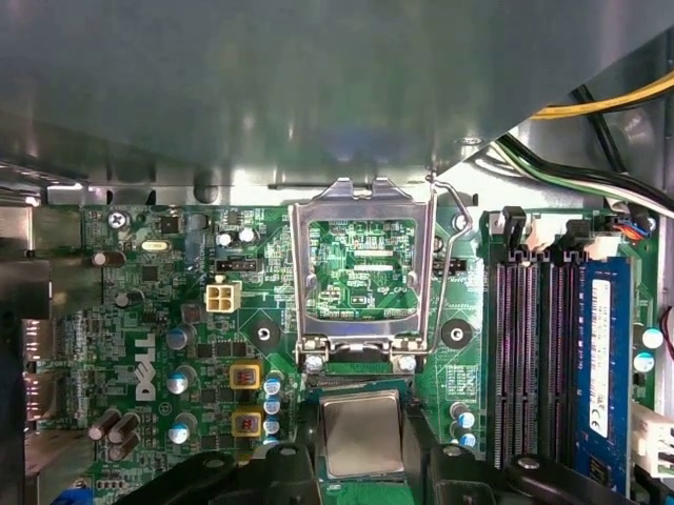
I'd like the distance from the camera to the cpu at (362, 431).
0.158 meters.

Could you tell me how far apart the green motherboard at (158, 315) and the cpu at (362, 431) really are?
0.091 meters.

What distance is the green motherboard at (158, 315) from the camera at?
0.161 meters.

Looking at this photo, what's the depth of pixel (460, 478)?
0.093 meters.

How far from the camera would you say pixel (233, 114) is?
0.076 meters.

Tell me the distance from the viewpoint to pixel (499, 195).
0.169 meters.

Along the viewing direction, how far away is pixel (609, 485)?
0.139 meters.

